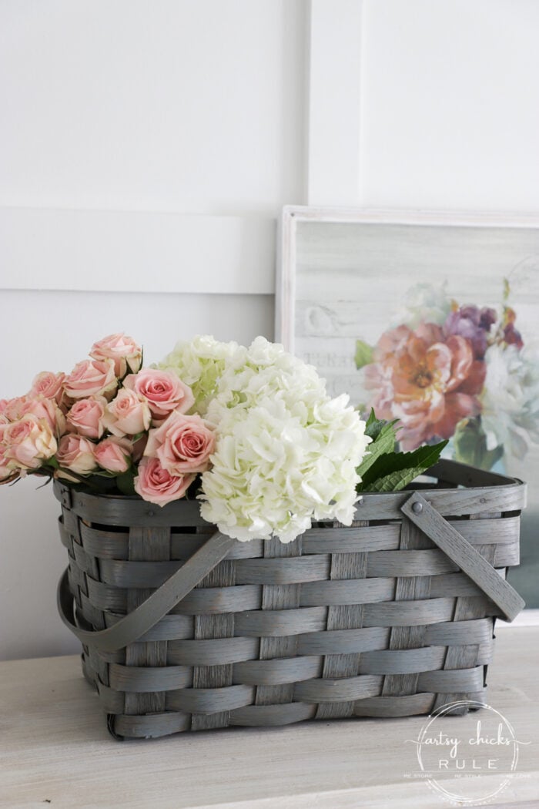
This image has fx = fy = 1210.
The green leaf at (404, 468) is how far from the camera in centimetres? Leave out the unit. 99.7
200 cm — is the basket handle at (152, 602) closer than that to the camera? yes
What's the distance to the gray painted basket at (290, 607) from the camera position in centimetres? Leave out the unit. 93.9
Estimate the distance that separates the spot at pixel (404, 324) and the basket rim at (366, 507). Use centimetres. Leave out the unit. 34.9
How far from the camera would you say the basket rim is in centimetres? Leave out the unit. 94.4
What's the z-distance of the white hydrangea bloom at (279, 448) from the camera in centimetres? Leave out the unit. 86.7
